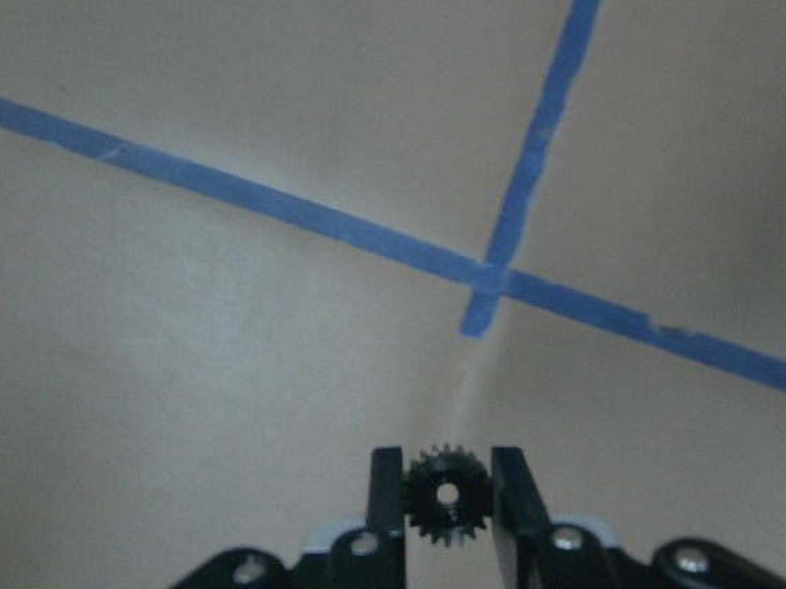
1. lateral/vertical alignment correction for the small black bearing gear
Roughly 0.1 centimeters right and 0.6 centimeters down.
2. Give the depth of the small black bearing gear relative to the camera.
Close to 16.0 centimeters.
